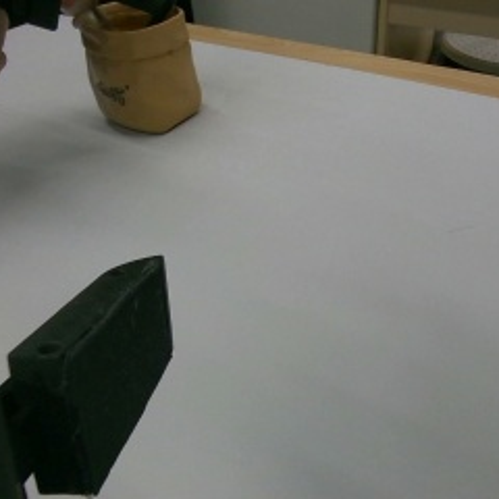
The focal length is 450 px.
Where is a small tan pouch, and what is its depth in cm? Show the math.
Position in the image: (140, 59)
Edges: (89, 79), (190, 54)
Size in the image = sqrt((190 - 89)^2 + (79 - 54)^2) = 104 px
Physical size: about 7.6 cm
Depth = focal length * physical size / size in the image = 450 * 7.6 / 104 = 32.9 cm
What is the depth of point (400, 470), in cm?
16.3
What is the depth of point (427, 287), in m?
0.227
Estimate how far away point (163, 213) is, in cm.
27.7
